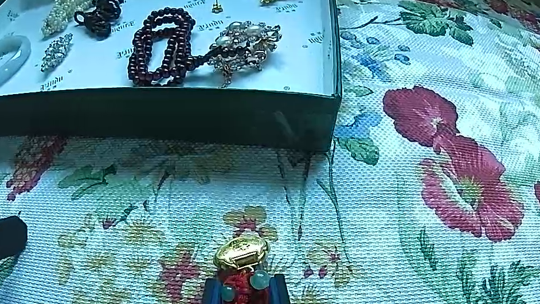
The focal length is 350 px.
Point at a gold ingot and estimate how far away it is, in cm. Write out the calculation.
Pixel: (241, 253)
Opposite edges: (213, 259), (268, 245)
Size in pixels = √((268 - 213)² + (259 - 245)²) = 57 px
Actual size ≈ 2.2 cm
Depth = focal length × actual size / size in pixels = 350 × 2.2 / 57 = 13.5 cm
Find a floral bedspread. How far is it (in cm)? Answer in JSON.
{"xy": [470, 174], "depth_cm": 15.2}
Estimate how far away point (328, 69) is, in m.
0.174
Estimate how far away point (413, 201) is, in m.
0.146
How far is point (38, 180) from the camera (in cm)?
16.6
